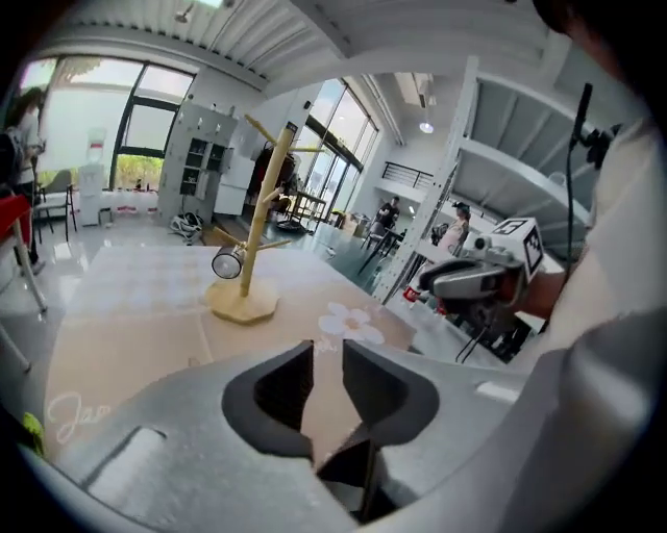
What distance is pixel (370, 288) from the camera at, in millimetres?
1962 mm
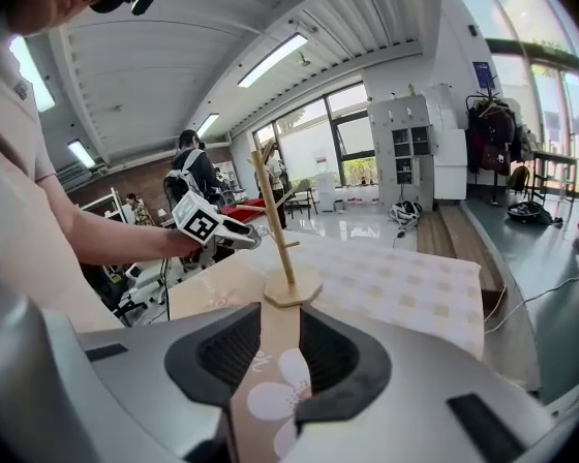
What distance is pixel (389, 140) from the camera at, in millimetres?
2051 mm
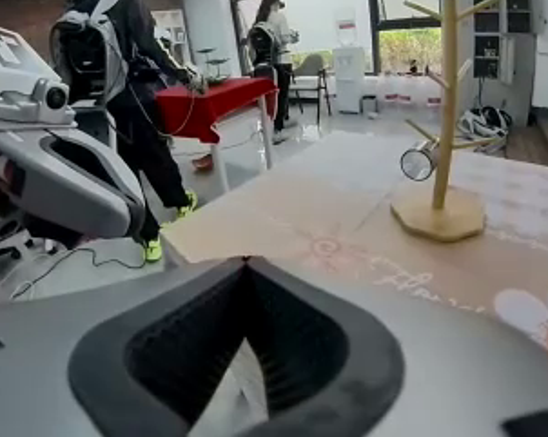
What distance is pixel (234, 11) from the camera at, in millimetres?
3858 mm
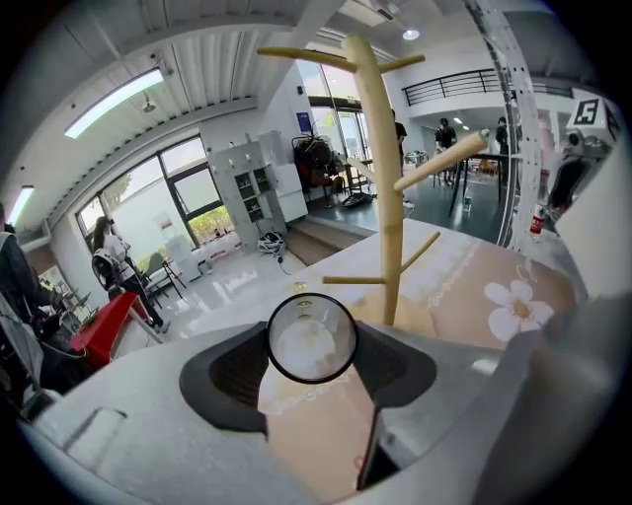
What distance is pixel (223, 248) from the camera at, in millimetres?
2595 mm
